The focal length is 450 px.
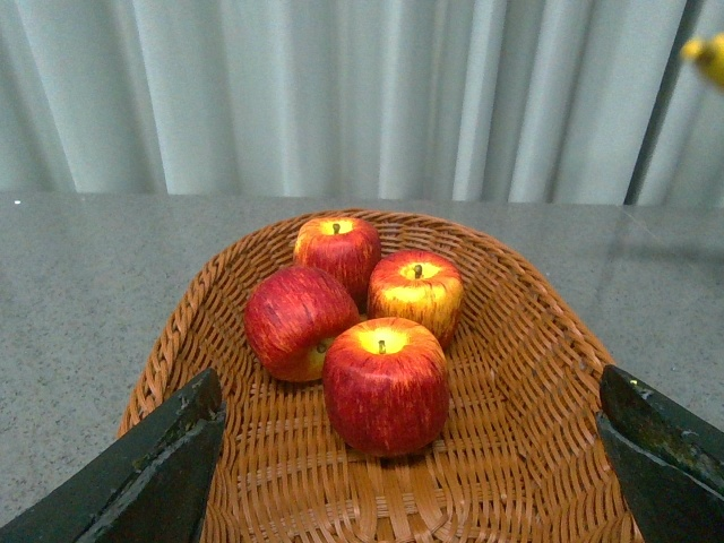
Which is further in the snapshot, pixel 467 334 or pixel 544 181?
pixel 544 181

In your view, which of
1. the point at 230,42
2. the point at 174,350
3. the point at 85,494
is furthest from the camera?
the point at 230,42

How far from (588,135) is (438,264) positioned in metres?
0.43

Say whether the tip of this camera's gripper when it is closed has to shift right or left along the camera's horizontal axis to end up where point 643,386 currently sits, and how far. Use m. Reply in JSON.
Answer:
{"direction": "right", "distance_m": 0.047}

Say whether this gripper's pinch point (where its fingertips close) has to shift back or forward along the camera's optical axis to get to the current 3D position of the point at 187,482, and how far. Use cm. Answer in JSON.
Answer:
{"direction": "back", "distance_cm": 1.8}

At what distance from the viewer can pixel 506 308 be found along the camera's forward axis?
12.51 inches

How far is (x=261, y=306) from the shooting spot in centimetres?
27.1

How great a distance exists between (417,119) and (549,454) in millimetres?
475

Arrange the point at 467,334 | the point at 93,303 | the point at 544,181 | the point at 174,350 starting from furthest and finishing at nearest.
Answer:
the point at 544,181, the point at 93,303, the point at 467,334, the point at 174,350

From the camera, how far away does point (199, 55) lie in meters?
0.56

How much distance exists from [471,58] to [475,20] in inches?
1.58

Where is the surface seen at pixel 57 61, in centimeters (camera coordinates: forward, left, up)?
(54.9, 37.4, 26.6)

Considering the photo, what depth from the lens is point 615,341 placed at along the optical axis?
0.36m

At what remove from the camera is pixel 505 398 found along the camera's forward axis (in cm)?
28.4

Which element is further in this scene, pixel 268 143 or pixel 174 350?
pixel 268 143

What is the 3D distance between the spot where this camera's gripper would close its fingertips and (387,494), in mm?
157

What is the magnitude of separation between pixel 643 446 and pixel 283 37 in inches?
22.38

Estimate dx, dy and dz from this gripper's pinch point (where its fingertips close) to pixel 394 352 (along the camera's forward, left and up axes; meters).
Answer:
(0.133, -0.008, -0.017)

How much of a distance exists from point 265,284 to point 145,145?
0.48 metres

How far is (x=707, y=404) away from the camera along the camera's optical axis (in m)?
0.30

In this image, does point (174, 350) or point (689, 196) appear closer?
point (174, 350)

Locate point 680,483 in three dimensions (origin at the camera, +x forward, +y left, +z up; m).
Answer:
(0.075, -0.054, -0.035)

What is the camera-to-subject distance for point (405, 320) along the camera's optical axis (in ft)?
0.85

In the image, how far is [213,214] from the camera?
0.58 meters

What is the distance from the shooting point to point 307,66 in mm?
561

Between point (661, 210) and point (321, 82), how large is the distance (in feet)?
1.61

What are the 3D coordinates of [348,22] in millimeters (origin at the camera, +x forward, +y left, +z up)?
(559, 16, 319)
